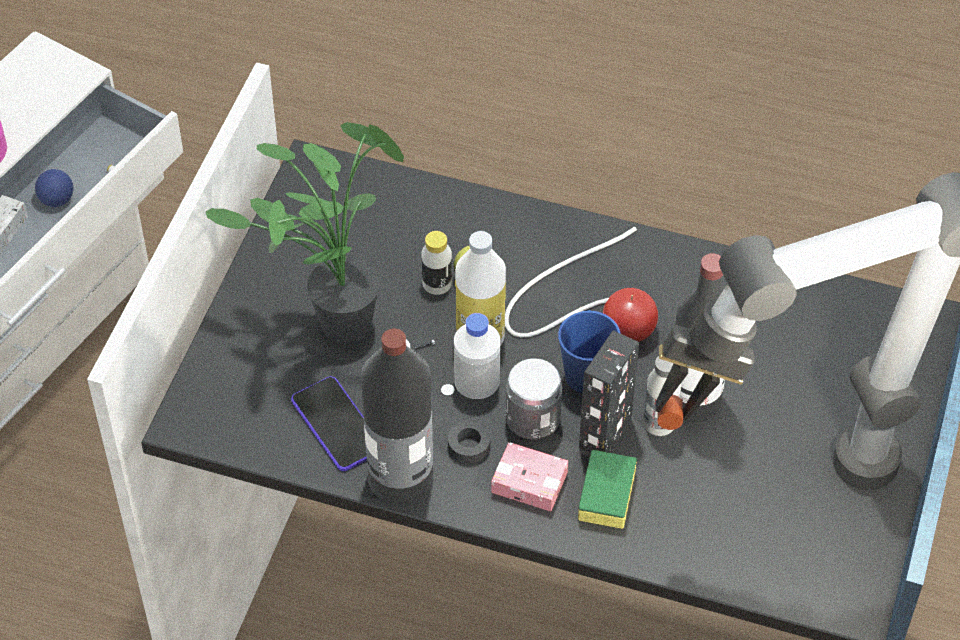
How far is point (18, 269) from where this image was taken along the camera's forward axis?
353.5 cm

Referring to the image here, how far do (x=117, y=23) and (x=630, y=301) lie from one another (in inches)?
82.25

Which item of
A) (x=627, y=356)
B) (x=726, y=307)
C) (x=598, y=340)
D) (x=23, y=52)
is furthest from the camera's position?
(x=23, y=52)

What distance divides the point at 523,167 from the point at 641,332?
151.2 cm

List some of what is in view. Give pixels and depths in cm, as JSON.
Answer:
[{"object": "box", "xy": [608, 393], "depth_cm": 274.6}]

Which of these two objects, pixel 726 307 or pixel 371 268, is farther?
pixel 371 268

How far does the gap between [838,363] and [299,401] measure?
75.2 centimetres

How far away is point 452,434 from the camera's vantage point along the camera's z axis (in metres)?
2.870

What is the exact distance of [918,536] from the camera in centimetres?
258.1

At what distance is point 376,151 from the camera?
4.439 metres

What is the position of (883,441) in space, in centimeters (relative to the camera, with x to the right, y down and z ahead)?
(52.8, 15.9, 278.3)

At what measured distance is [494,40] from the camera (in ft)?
15.206

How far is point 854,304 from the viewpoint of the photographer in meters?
3.030

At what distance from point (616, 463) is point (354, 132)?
565mm

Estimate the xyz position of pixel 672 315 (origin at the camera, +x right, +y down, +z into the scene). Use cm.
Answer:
(27.3, -0.6, 301.7)

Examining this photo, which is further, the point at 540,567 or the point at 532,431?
the point at 540,567

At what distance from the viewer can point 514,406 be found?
2.839 meters

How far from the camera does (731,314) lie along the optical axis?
2.463m
